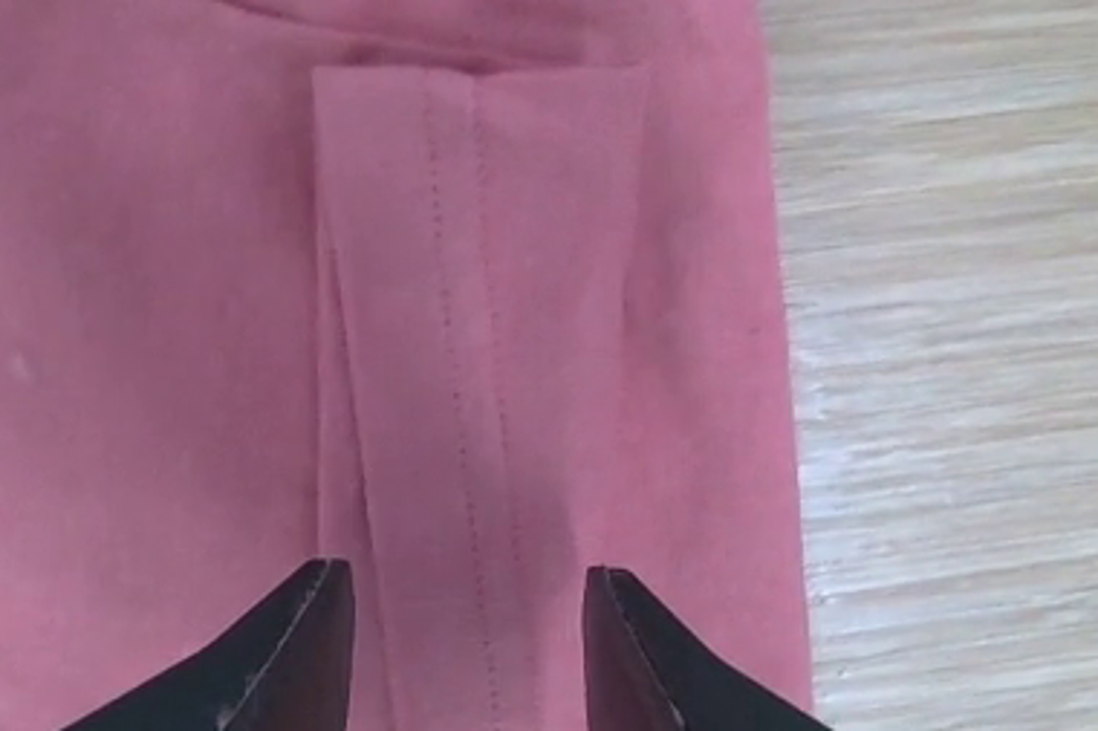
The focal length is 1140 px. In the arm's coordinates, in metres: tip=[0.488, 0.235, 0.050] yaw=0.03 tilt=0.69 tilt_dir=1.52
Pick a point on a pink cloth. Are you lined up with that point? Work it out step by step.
Pink cloth: at (119, 189)
Going straight down, the gripper lands at: (454, 556)
Gap right in the picture ≈ -0.046 m
Gap up in the picture ≈ 0.052 m
Picture right, in the arm's axes = (cos(yaw), sin(yaw)) = (cos(0.03), sin(0.03)) = (1.000, 0.030)
Picture up, in the arm's axes = (-sin(yaw), cos(yaw)) = (-0.030, 1.000)
Move = gap right * picture right + gap up * picture up = -0.046 * (1.000, 0.030) + 0.052 * (-0.030, 1.000) = (-0.048, 0.051) m
Goal = tip + move = (0.488, 0.235) + (-0.048, 0.051) = (0.440, 0.286) m
Length of the move = sqrt((-0.048)^2 + 0.051^2) = 0.070 m
Lined up (within 0.02 m)? 0.070 >= 0.02, so no
